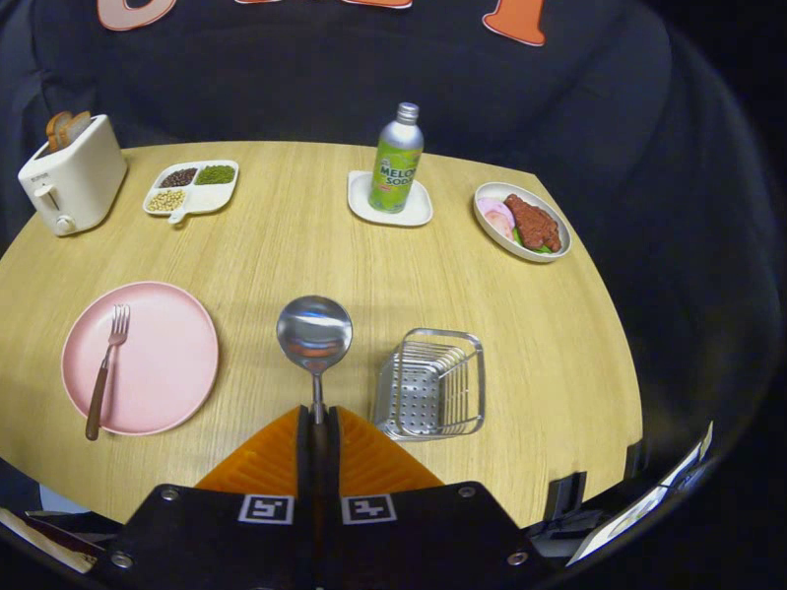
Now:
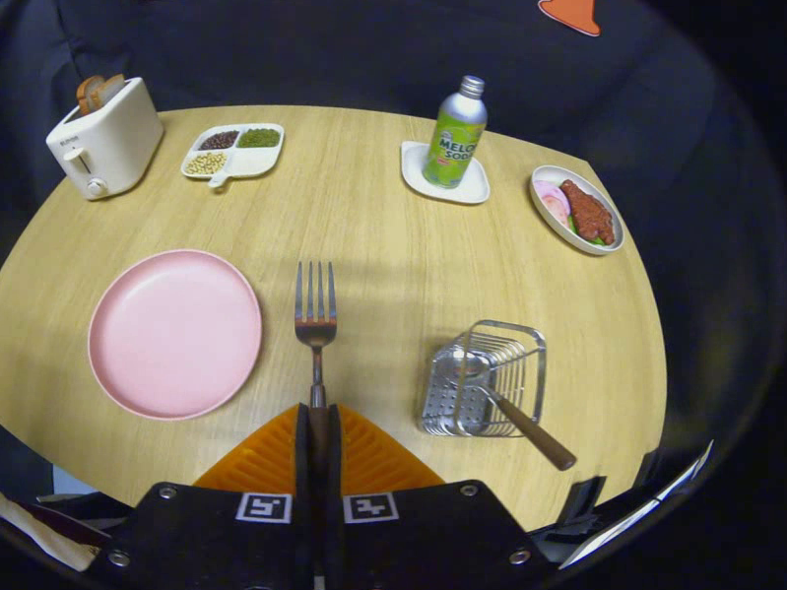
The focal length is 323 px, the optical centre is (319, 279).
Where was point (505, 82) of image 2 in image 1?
[447, 103]
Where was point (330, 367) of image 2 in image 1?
[284, 384]
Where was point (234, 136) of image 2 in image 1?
[193, 173]
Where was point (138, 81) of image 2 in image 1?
[103, 118]
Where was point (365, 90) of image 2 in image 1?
[316, 123]
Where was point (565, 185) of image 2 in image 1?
[510, 200]
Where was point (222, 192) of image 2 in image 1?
[181, 228]
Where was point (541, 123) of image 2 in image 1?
[487, 142]
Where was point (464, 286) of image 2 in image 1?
[408, 302]
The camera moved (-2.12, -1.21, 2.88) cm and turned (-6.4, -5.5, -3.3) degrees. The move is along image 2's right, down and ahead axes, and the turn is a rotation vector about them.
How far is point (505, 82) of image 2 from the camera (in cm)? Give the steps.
Same point in image 1: (447, 103)
Lens distortion: too large to triangulate
Depth by eye ~ 47.8 cm
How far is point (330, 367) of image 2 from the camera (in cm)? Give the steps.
Same point in image 1: (284, 384)
Lens distortion: too large to triangulate
Depth by eye ~ 30.5 cm
